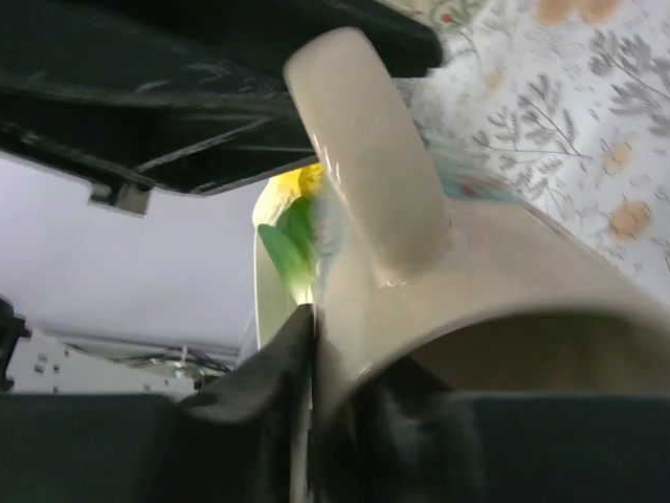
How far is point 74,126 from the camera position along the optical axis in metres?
0.108

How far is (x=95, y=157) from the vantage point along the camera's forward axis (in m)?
0.113

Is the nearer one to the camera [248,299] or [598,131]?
[598,131]

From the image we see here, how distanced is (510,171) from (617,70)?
8.5cm

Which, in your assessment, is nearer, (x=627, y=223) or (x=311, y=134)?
(x=311, y=134)

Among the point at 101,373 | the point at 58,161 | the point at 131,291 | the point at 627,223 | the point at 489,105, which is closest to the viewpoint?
the point at 58,161

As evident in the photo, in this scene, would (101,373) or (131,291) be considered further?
(131,291)

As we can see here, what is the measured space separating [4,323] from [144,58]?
39.0 centimetres

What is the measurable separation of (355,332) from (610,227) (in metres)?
0.203

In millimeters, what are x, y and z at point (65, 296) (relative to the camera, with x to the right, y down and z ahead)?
(-469, 77, 781)

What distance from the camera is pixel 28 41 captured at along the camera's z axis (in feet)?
0.265

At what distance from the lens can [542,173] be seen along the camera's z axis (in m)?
0.287

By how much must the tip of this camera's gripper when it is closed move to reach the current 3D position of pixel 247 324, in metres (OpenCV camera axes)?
(-0.176, 0.127, 0.764)

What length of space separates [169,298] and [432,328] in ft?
2.696

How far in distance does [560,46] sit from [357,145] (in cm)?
28.2

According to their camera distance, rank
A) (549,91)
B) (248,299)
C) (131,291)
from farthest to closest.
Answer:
1. (248,299)
2. (131,291)
3. (549,91)

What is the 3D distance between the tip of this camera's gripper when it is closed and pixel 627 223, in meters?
0.173

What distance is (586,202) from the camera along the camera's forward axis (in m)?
0.253

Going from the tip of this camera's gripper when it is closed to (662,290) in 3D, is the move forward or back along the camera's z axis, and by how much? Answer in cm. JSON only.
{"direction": "forward", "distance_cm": 5.7}

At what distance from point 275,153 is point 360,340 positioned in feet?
0.218

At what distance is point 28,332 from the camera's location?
39.3 cm

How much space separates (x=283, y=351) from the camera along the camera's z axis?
0.099 metres

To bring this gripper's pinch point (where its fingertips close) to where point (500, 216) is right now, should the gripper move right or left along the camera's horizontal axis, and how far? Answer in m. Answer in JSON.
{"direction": "right", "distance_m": 0.040}

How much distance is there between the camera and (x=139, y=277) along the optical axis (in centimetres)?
78.6

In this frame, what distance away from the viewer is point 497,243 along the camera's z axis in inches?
3.77

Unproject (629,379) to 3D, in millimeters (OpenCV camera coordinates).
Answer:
(74, 32, 113)

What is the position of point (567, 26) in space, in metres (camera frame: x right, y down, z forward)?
(0.152, -0.146, 0.294)
